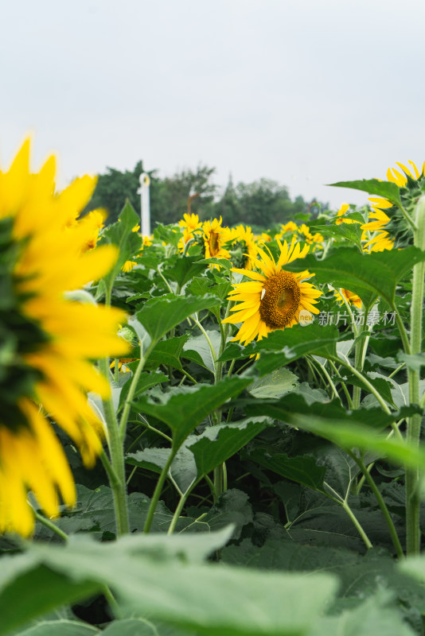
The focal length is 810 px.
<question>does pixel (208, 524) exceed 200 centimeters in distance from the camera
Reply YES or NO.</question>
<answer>NO</answer>
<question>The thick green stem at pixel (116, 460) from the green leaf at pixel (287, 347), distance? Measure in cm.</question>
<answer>32.9 centimeters</answer>
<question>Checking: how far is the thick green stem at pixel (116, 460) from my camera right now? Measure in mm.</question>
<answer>The depth is 1229 millimeters.</answer>
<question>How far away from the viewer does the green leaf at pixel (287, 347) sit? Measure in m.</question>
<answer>I'd estimate 1.319 meters.</answer>
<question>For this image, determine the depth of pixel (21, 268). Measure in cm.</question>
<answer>The depth is 100.8 centimeters.</answer>
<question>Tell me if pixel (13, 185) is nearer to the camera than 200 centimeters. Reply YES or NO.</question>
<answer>YES</answer>
